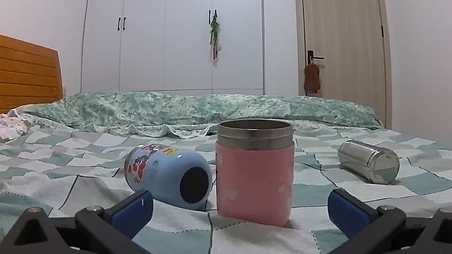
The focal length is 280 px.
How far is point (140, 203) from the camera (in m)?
0.123
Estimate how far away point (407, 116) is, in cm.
210.0
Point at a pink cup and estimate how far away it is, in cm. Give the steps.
Location: (254, 172)
Endpoints: (216, 170), (293, 173)
Apparent size = √((293 - 216)² + (173 - 170)²) = 77 px
Actual size ≈ 7.7 cm
Depth = focal length · actual size / apparent size = 280 · 7.7 / 77 = 28.0 cm
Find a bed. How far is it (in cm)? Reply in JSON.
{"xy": [58, 194], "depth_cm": 30.4}
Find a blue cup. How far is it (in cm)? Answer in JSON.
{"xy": [168, 174], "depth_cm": 31.1}
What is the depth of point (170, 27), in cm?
227.7
